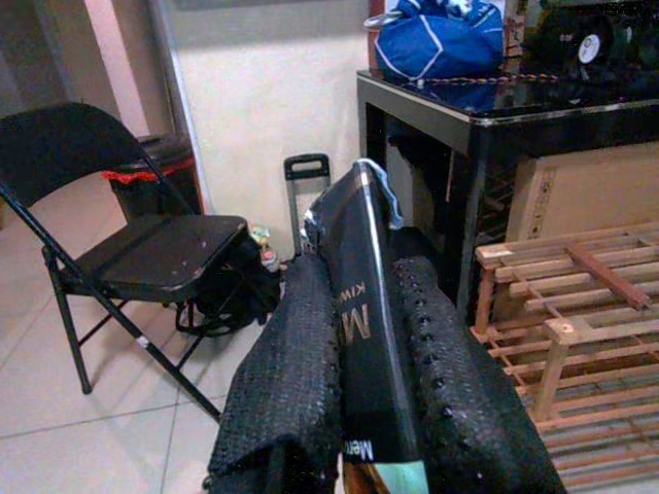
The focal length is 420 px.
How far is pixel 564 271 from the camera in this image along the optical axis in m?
0.709

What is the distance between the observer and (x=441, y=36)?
37.24 inches

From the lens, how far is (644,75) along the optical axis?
2.761ft

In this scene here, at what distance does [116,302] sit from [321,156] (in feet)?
2.738

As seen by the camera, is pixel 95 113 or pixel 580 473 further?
pixel 95 113

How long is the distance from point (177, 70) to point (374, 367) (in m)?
1.344

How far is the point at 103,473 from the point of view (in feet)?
3.018

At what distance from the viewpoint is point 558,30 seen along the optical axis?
39.95 inches

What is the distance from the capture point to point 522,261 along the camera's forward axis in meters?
0.740

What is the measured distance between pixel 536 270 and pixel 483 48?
580 millimetres

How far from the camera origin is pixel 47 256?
88.3cm

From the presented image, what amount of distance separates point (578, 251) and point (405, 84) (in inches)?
20.84

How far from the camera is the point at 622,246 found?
0.758 m

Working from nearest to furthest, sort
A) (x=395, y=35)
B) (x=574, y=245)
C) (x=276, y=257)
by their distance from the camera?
(x=574, y=245)
(x=395, y=35)
(x=276, y=257)

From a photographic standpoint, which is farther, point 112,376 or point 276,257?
point 276,257

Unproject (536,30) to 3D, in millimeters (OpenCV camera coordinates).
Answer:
(610, -623, 1189)

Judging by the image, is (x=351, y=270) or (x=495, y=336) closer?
(x=351, y=270)

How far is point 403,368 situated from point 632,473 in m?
1.085

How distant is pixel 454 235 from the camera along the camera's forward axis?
824 millimetres

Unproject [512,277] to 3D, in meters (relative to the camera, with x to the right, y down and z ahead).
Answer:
(0.316, 0.055, 0.705)

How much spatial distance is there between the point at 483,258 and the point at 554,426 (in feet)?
0.967

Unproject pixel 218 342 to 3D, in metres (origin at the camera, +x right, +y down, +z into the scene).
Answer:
(-0.327, 0.295, 1.265)

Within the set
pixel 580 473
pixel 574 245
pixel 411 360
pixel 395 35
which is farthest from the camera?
pixel 395 35
